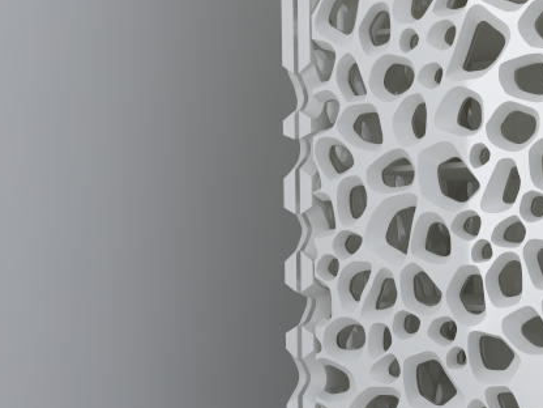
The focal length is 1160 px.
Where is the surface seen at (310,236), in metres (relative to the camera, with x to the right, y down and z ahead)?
(0.14, 0.12, 4.31)

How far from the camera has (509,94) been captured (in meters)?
3.68

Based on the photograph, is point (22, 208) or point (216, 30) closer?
point (22, 208)

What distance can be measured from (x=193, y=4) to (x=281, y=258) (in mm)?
1358

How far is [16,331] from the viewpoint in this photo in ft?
14.6

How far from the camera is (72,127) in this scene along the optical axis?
4.74 meters

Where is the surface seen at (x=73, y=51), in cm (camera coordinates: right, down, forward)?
(-81, -62, 476)

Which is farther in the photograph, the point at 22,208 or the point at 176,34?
the point at 176,34

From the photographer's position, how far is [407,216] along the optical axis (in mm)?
4725

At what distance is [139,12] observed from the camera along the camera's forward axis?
5.10 meters

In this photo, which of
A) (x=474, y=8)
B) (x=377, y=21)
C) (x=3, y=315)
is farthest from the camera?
(x=3, y=315)

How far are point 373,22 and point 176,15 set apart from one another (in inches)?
56.7

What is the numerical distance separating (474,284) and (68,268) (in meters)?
1.66

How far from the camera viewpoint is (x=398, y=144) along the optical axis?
3.91 m

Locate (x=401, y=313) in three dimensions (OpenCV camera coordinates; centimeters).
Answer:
(44, 37, 391)

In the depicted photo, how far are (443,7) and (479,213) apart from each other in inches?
27.6

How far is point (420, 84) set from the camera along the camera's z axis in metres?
3.87

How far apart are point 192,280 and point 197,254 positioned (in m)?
0.13

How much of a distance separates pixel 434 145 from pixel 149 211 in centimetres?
167

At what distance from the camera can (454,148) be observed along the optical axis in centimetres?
380

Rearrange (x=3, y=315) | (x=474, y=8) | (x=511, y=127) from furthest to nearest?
(x=511, y=127) > (x=3, y=315) > (x=474, y=8)

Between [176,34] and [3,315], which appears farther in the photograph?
[176,34]

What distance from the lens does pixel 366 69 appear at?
3992mm
